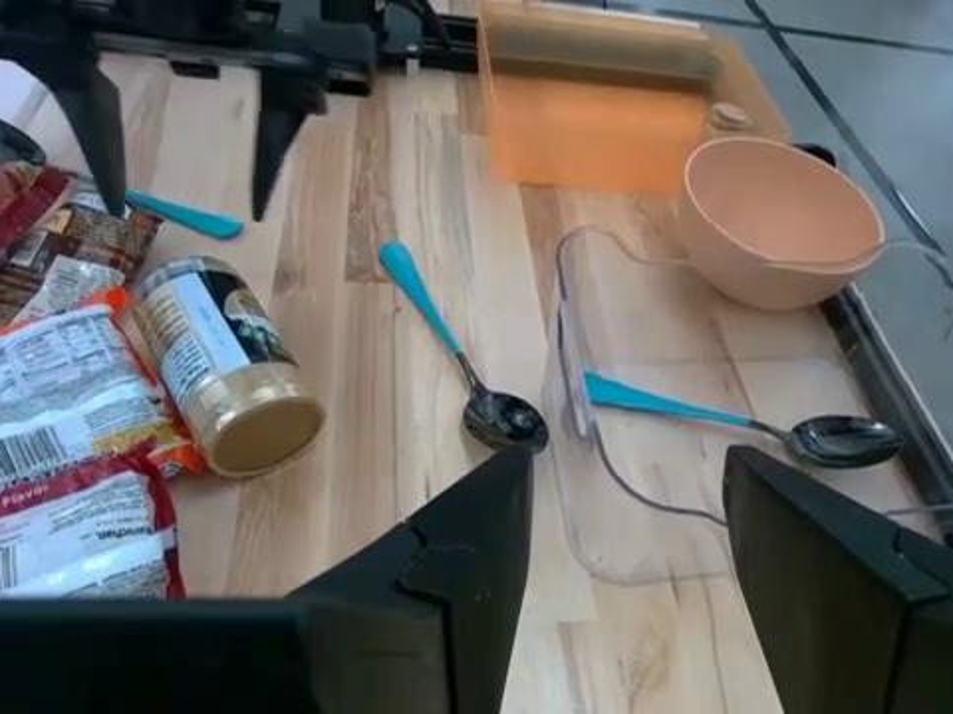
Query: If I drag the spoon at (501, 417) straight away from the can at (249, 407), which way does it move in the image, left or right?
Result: right
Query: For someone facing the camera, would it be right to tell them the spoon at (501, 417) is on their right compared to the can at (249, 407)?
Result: no
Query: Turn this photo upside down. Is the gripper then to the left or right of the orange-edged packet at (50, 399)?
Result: left
